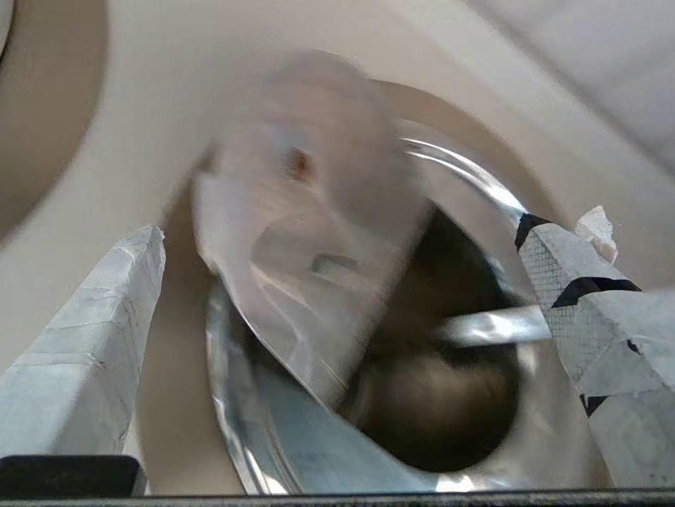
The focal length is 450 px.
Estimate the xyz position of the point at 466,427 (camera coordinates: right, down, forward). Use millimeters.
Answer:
(68, 93, 246)

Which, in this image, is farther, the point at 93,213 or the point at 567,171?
the point at 567,171

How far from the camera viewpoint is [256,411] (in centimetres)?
18.4

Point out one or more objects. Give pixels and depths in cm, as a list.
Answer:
- flat metal strip [488, 326]: 27.5 cm
- countertop well [437, 393]: 24.2 cm

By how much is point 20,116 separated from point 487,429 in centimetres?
26.8

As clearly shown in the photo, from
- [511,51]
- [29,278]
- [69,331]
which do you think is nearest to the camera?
[69,331]

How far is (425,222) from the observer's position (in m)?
0.265

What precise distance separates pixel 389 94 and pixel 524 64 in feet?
0.327

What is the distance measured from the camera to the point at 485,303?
0.278m

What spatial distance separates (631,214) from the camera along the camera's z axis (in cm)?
38.8

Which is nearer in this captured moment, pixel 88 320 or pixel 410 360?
pixel 88 320

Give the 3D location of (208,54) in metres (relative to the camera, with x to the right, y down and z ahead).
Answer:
(-0.063, -0.096, 0.215)

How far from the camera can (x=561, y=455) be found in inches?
10.99

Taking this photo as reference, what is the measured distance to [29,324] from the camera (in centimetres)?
15.2

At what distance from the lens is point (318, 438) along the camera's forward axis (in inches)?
7.71

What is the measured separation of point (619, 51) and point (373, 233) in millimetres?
222

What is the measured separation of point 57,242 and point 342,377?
0.133 meters

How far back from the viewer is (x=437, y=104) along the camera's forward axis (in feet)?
0.945
